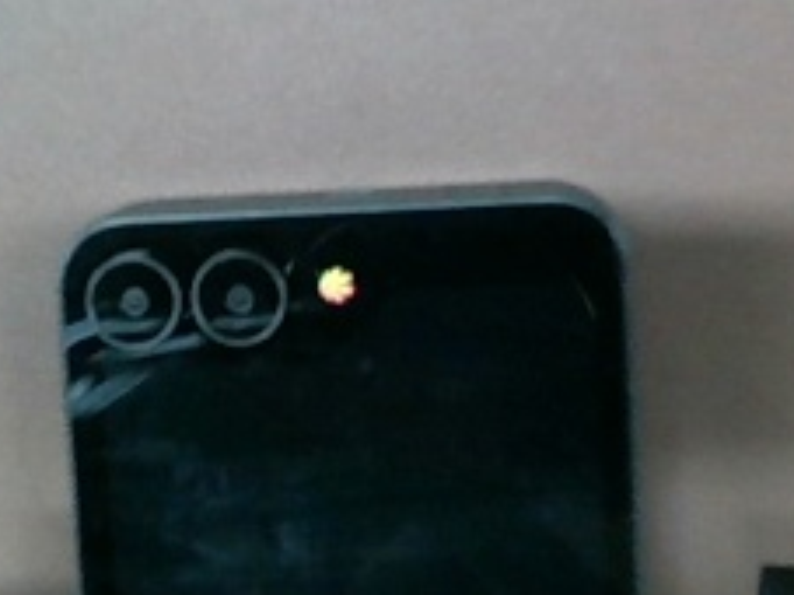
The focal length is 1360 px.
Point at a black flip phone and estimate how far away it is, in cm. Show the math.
Pixel: (348, 407)
Edges: (79, 526), (632, 501)
Apparent size = √((632 − 79)² + (526 − 501)²) = 554 px
Actual size ≈ 7.1 cm
Distance = focal length × actual size / apparent size = 1360 × 7.1 / 554 = 17.4 cm
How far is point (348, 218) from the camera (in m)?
0.17
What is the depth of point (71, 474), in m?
0.17
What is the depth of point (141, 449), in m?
0.17
